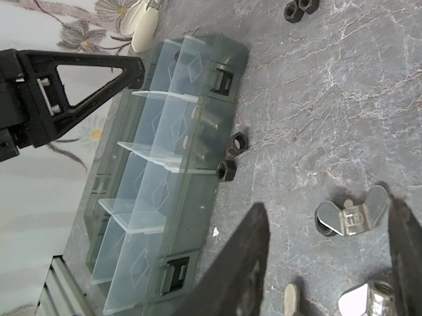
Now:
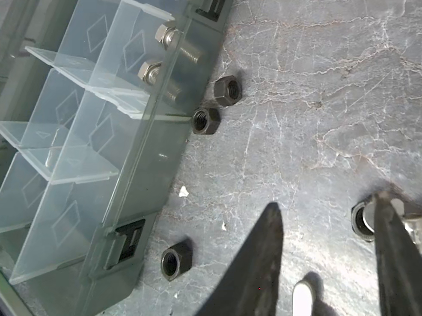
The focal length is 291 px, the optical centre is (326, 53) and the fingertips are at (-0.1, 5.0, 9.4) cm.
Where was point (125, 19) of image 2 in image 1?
[171, 107]
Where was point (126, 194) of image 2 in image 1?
[174, 233]
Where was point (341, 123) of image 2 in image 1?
[309, 150]
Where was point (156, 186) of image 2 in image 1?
[195, 227]
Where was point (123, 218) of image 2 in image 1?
[172, 253]
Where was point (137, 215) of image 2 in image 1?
[183, 252]
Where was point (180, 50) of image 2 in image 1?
[202, 119]
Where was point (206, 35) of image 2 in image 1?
[221, 106]
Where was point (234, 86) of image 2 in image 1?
[241, 140]
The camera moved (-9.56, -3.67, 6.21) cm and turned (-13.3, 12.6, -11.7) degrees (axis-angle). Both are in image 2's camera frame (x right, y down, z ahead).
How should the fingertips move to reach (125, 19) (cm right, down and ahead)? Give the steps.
Same point in image 1: (171, 107)
Lens distortion: small
Without the rotation = (171, 107) rotated by (13.3, -12.6, 11.7) degrees = (75, -3)
Disparity in x = 75 − 125 = -50 px
Pixels from centre = 75 − 326 = -251 px
Depth = (focal length × move right − pixels from centre × move ahead) / disparity = (291 × (-9.56) − (-251) × 6.21) / (-50) = (-2781.96 − (-1558.71)) / (-50) = -1223.25 / (-50) = 24.5 cm
Right of the camera ≈ -17.0 cm
Down from the camera ≈ -2.7 cm
From the fingertips = (right, down, depth) − fingertips = (-17.0, -2.7, 24.5) − (-0.1, 5.0, 9.4) = (-16.9, -7.7, 15.1) cm
Would closing now pinch that exact spot? no
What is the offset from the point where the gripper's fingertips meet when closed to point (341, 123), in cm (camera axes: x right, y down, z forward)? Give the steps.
Same point in image 1: (309, 150)
Lens distortion: small
Without the rotation = (309, 150) rotated by (13.3, -12.6, 11.7) degrees = (233, 70)
Disparity in x = 233 − 341 = -108 px
Pixels from centre = 233 − 326 = -93 px
Depth = (focal length × move right − pixels from centre × move ahead) / disparity = (291 × (-9.56) − (-93) × 6.21) / (-108) = (-2781.96 − (-577.53)) / (-108) = -2204.43 / (-108) = 20.4 cm
Right of the camera ≈ 1.1 cm
Down from the camera ≈ 4.6 cm
From the fingertips = (right, down, depth) − fingertips = (1.1, 4.6, 20.4) − (-0.1, 5.0, 9.4) = (1.2, -0.4, 11.0) cm
Would closing now pinch that exact spot? no
